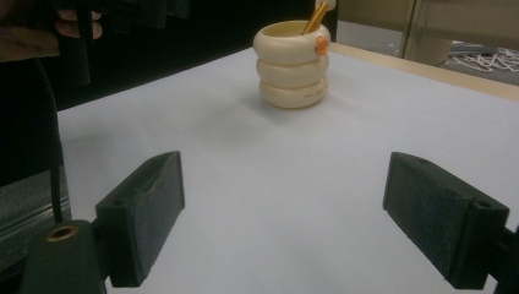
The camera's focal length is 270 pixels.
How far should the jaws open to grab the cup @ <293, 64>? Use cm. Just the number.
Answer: 9.8
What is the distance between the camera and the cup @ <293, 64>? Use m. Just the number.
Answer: 0.338
